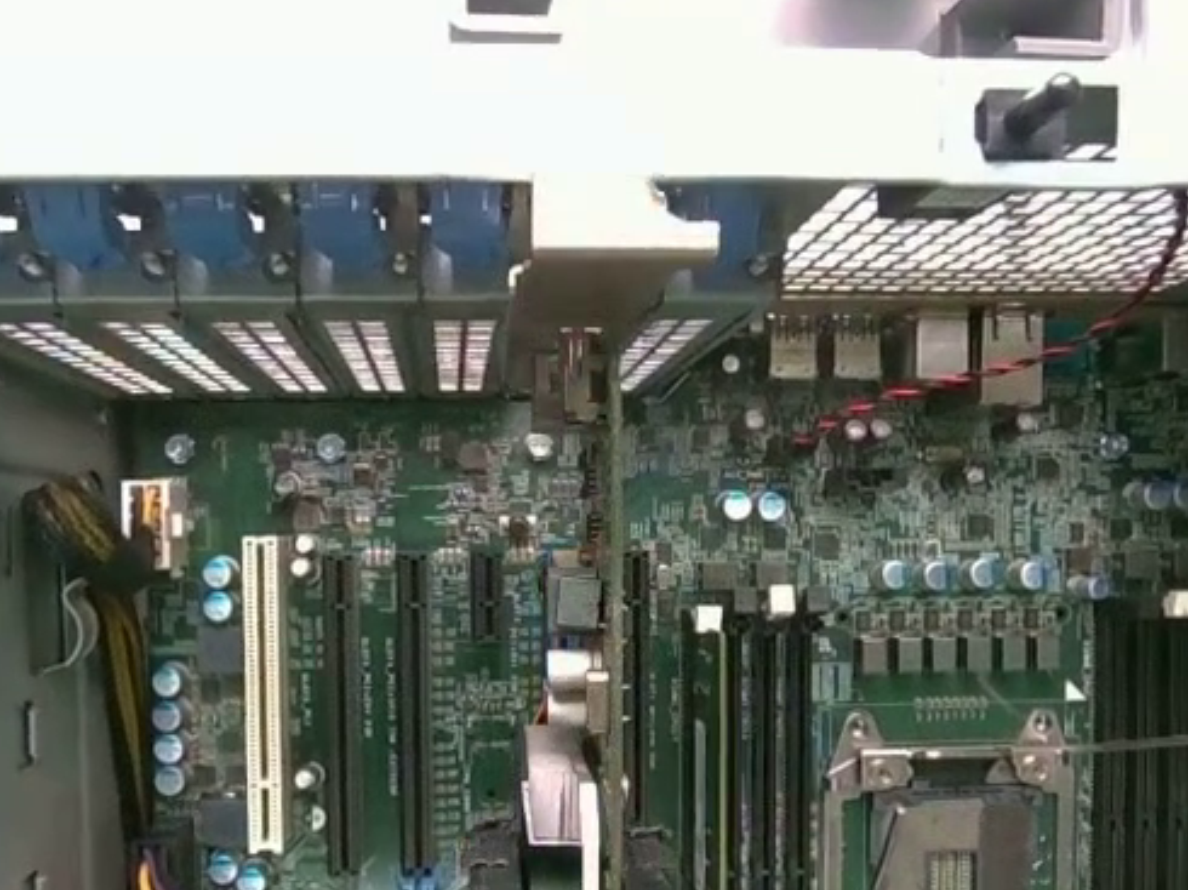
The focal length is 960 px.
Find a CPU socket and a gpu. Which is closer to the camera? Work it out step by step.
CPU socket: pixel (946, 864), depth ≈ 28.0 cm
Gpu: pixel (568, 816), depth ≈ 13.7 cm
Comparison: 13.7 < 28.0
Closer to the camera: gpu
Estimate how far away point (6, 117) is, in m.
0.117
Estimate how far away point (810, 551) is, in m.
0.276
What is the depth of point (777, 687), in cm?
27.5
